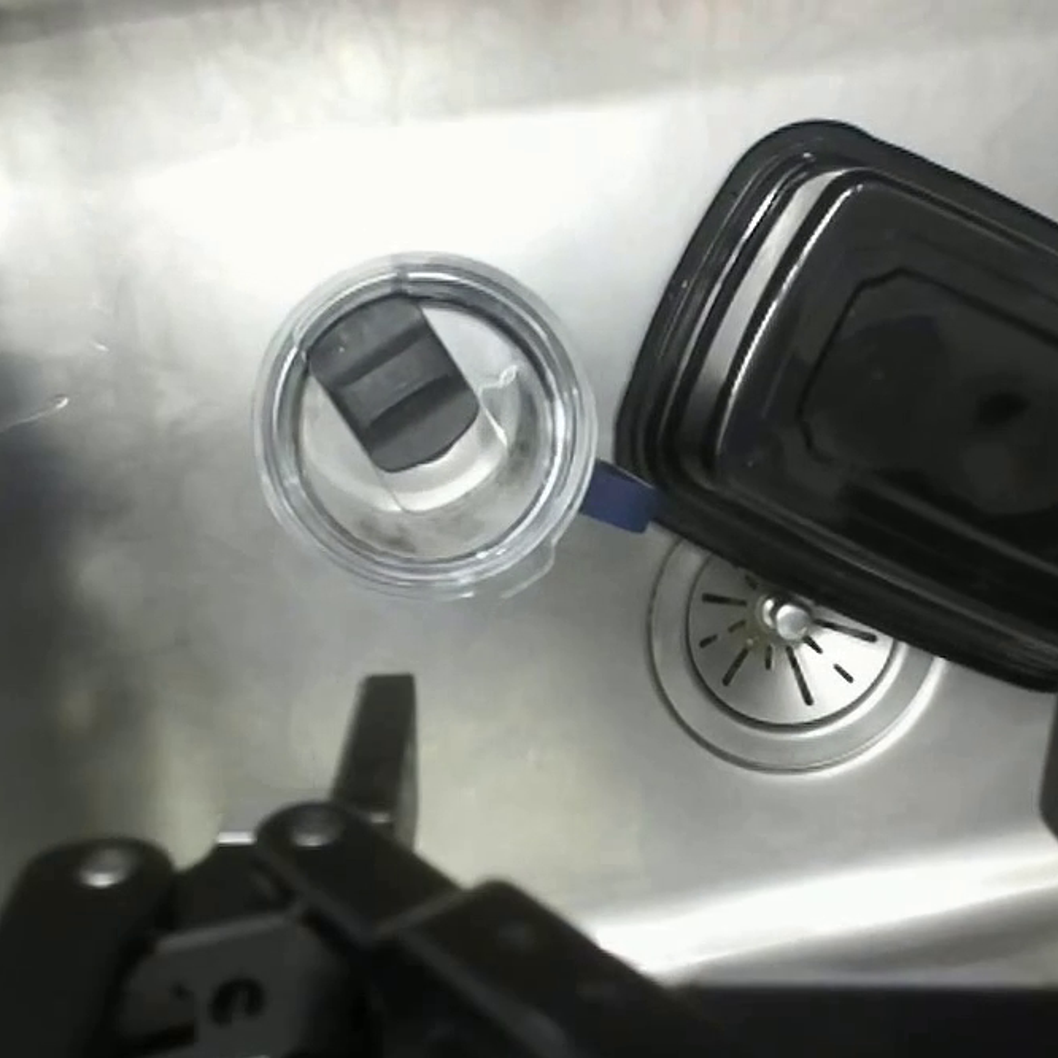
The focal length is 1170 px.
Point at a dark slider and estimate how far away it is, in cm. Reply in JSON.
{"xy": [393, 382], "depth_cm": 29.8}
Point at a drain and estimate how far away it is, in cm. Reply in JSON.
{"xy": [803, 668], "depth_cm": 44.6}
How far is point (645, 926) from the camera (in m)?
0.455
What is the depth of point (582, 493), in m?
0.305
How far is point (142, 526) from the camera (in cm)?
39.9
